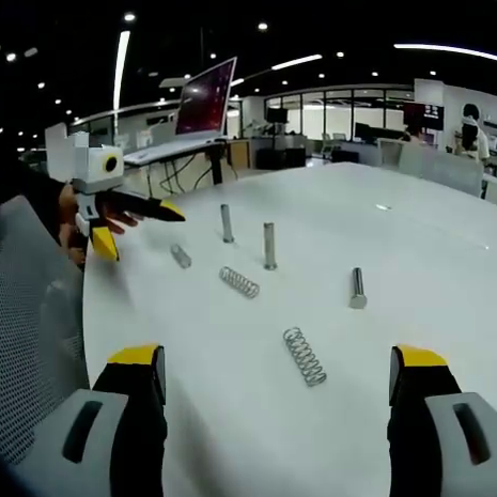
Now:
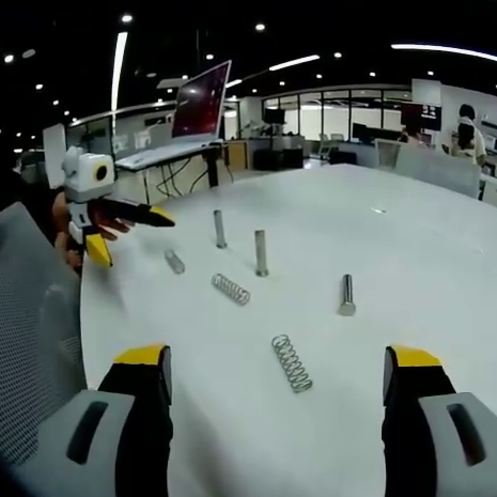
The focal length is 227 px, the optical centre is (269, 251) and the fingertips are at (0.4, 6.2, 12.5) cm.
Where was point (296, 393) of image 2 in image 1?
[309, 387]
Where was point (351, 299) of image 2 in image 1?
[362, 292]
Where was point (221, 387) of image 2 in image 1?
[229, 382]
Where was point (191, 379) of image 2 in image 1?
[191, 376]
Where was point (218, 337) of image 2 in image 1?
[226, 330]
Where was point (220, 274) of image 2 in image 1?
[228, 267]
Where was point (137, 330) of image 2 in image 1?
[142, 325]
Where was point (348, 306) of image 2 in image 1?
[360, 298]
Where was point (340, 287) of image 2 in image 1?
[350, 281]
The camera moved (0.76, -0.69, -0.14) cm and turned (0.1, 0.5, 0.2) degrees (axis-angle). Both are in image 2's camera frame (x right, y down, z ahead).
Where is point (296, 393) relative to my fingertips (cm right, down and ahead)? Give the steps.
Match in image 1: (309, 387)
Lens distortion: too large to triangulate
Depth by eye ≈ 14.5 cm
Right of the camera ≈ 2.0 cm
Down from the camera ≈ 10.7 cm
Offset = (right, down, depth) − fingertips = (2.0, 10.7, 14.5) − (0.4, 6.2, 12.5) = (1.6, 4.5, 2.0) cm
Would closing now pinch that exact spot? no
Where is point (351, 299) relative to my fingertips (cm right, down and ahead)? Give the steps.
Match in image 1: (362, 292)
Lens distortion: small
With the camera's turn undone = (362, 292) rotated by (-0.1, -0.5, -0.2) degrees = (360, 292)
Shift in x = 360 − 351 = 9 px, too small to triangulate
Depth by eye ≈ 22.0 cm
Right of the camera ≈ 8.4 cm
Down from the camera ≈ 5.0 cm
Offset = (right, down, depth) − fingertips = (8.4, 5.0, 22.0) − (0.4, 6.2, 12.5) = (8.0, -1.2, 9.5) cm
Would closing now pinch that exact spot? no
